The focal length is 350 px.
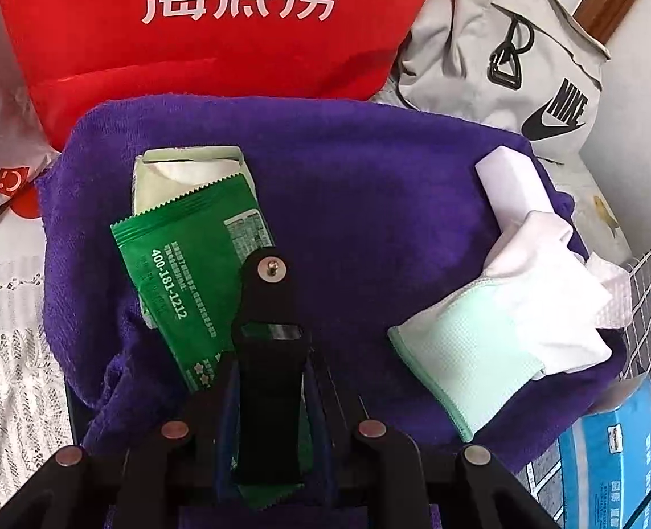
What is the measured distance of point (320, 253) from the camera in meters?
0.172

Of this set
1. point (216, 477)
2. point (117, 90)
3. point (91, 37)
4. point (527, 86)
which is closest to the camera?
point (216, 477)

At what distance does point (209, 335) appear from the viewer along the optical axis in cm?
11.6

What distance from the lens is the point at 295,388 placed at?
109 mm

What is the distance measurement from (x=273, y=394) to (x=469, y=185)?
0.667 ft

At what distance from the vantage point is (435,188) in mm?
223

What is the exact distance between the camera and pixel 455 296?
0.516 ft

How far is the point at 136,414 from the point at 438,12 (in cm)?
29.8

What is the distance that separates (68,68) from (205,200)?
0.105 m

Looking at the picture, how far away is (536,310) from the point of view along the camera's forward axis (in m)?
0.157

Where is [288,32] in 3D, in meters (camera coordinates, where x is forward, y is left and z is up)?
(0.152, 0.014, 0.121)

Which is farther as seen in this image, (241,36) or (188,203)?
(241,36)

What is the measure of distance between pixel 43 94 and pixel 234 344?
159 mm

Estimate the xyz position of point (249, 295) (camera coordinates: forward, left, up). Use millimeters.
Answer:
(118, 26, -11)

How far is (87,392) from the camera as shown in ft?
0.277

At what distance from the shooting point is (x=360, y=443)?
7.3 centimetres

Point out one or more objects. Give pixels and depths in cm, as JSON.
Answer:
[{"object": "mint cuff", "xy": [504, 323], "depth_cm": 15.8}, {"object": "green packet", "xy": [185, 266], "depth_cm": 11.5}, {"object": "pale tissue pack", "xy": [174, 175], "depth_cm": 13.1}, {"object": "purple towel", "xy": [362, 197], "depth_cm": 19.8}]

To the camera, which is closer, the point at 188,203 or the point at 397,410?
the point at 188,203
